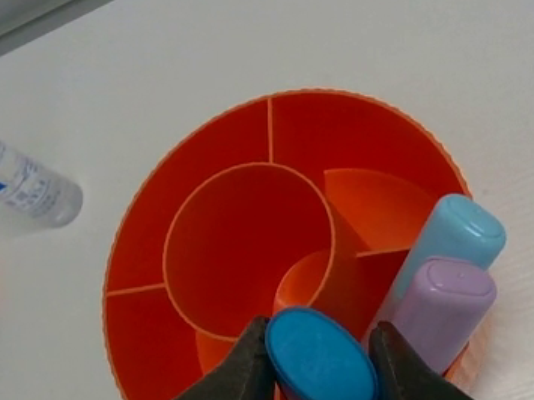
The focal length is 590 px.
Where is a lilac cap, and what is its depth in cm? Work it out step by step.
Location: (450, 295)
Edge pixels: (409, 287), (473, 330)
Size in the image = √((473 − 409)² + (330 − 287)²) = 77 px
Physical size ≈ 2.1 cm
Depth = focal length × physical size ÷ size in the image = 590 × 2.1 ÷ 77 = 16.1 cm
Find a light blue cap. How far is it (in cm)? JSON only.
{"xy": [461, 230], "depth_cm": 16.3}
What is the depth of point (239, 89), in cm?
36.7
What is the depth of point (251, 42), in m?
0.38
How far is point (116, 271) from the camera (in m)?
0.24
